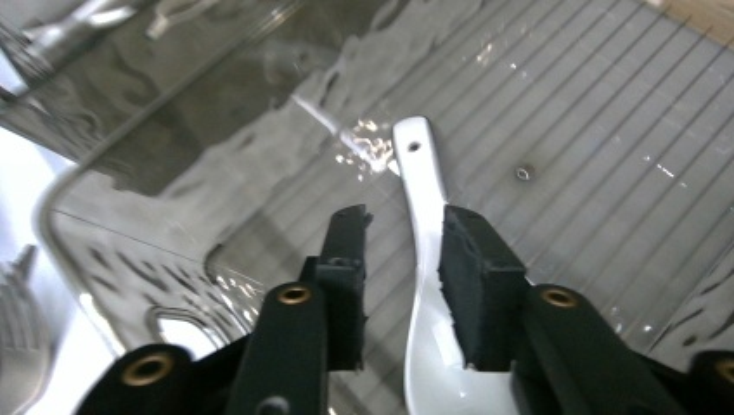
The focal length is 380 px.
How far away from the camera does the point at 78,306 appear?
0.544 feet

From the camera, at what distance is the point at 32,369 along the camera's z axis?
0.16 m

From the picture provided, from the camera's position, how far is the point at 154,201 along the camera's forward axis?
122 millimetres

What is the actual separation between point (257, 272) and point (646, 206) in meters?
0.16

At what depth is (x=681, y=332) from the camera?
0.434 feet

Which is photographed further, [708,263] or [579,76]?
[579,76]

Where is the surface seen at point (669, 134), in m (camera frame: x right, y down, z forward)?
(0.129, -0.031, 0.159)

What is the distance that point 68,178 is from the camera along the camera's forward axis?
96 mm

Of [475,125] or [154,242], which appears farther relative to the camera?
[475,125]

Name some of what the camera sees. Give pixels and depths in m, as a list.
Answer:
- white ceramic spoon (419,173): 0.155 m

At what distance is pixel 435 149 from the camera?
163 mm

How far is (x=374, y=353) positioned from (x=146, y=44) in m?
0.13

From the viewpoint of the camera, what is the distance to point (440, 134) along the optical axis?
17.1 cm

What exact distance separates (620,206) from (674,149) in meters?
0.04

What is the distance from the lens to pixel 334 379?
0.14 m

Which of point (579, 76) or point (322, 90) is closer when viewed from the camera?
point (322, 90)

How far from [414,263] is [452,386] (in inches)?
2.03

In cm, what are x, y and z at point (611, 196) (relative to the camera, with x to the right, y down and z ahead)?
(10.0, -0.5, 15.3)
